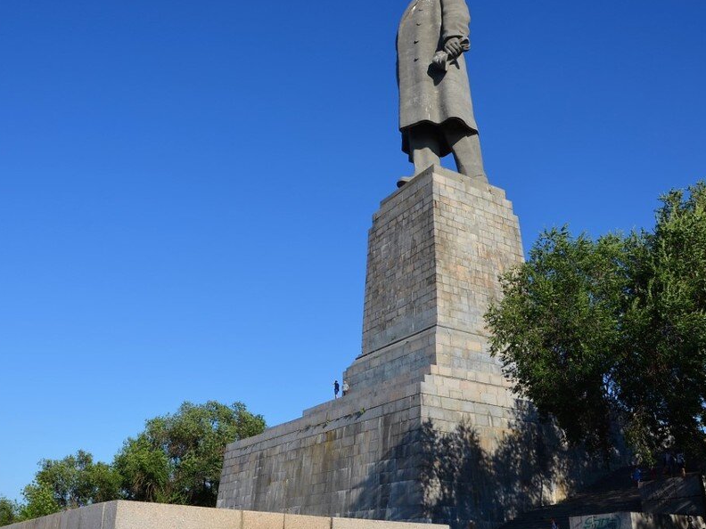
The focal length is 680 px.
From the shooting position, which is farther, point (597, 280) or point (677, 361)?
point (597, 280)

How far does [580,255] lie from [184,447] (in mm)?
37748

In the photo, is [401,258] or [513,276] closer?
[513,276]

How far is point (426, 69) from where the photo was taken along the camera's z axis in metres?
23.8

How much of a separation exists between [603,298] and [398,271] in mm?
8220

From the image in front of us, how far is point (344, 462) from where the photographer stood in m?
17.9

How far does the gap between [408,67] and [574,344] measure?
13708 millimetres

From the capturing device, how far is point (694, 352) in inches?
483

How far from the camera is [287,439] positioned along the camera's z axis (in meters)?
20.6

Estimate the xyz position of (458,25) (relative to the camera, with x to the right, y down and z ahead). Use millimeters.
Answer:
(3531, -8022, 23012)

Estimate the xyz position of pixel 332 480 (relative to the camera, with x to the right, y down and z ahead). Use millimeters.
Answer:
(-557, 5692, 18027)

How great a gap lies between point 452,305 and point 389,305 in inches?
94.5

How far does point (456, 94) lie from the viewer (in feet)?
76.0

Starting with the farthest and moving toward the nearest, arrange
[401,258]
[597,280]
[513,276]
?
[401,258] → [513,276] → [597,280]

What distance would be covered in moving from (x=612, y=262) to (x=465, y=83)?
11.1 metres

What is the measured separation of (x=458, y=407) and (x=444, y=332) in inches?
100

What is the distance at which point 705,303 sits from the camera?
1304 centimetres

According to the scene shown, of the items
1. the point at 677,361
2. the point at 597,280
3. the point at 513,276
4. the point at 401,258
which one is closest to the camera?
the point at 677,361

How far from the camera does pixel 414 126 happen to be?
2354 cm

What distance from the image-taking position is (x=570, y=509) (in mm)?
15894

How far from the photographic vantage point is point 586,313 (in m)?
13.7

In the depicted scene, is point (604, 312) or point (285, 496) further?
point (285, 496)

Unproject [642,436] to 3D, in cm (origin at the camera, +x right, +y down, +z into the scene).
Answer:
(560, 334, 1361)
